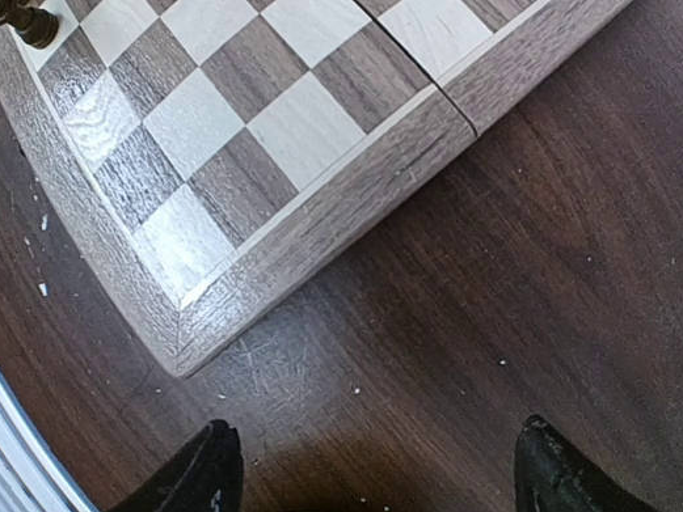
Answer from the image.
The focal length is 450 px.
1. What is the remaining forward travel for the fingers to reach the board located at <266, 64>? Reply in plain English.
9.3cm more.
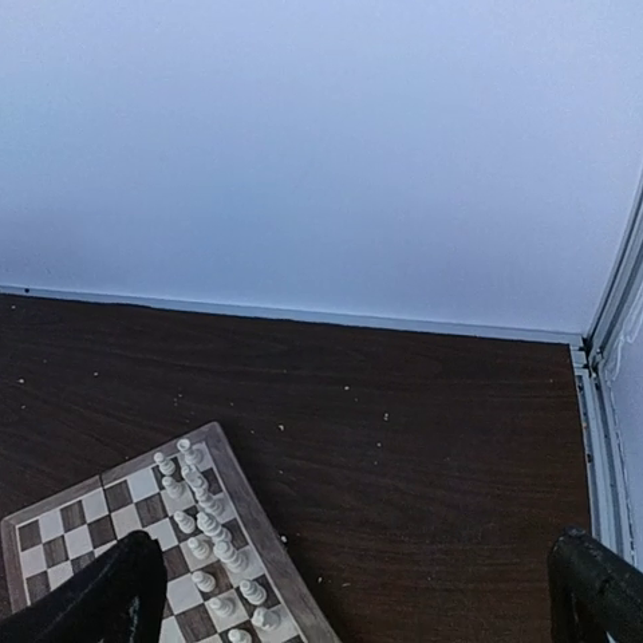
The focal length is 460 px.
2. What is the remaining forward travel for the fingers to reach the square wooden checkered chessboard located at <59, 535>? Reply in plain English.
17.8cm more.
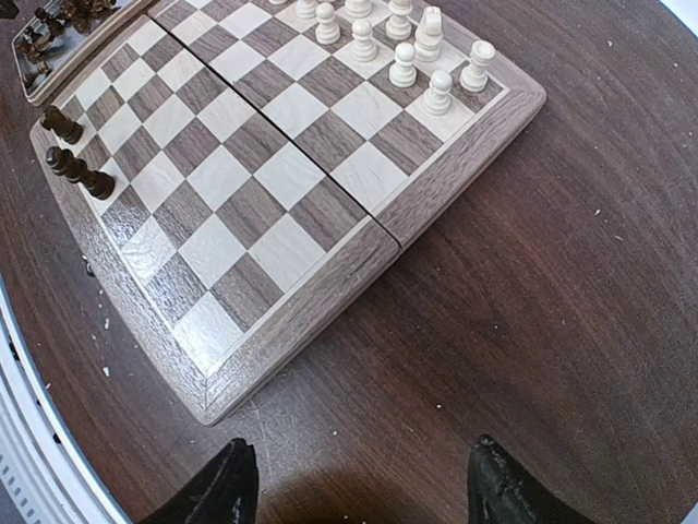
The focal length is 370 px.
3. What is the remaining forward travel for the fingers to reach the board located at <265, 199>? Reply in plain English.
12.6cm more.
